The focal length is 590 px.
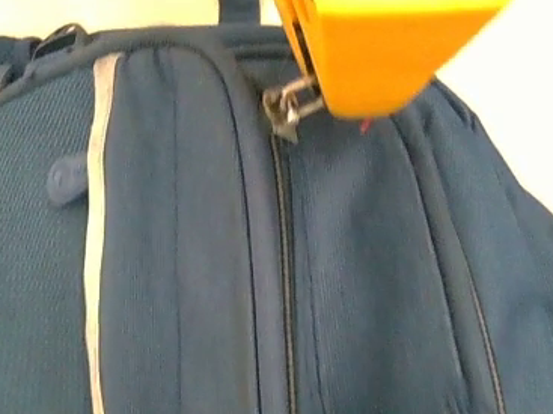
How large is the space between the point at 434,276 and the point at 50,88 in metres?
0.134

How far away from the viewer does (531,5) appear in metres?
0.300

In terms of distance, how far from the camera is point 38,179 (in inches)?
7.17

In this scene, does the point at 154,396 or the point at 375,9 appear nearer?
the point at 375,9

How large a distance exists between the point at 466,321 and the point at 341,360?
30mm

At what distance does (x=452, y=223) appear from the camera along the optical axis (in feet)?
0.459

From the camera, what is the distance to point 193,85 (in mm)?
160

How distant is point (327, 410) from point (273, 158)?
2.43 inches

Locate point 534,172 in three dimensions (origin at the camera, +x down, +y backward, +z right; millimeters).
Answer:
(-15, -269, 112)

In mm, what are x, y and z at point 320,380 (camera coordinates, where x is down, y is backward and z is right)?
(41, -139, 10)

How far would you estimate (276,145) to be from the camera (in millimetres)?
147

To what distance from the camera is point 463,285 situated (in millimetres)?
132

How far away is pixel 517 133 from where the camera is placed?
0.276 meters

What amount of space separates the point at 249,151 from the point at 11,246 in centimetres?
8.7

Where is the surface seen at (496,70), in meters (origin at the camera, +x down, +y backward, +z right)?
(-0.064, -0.291, 0.103)

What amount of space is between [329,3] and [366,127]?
6.5 centimetres

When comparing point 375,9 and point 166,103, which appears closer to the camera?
point 375,9

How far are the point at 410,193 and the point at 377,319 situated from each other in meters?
0.031

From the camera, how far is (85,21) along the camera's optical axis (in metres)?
0.358

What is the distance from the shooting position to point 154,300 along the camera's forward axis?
14.5 cm
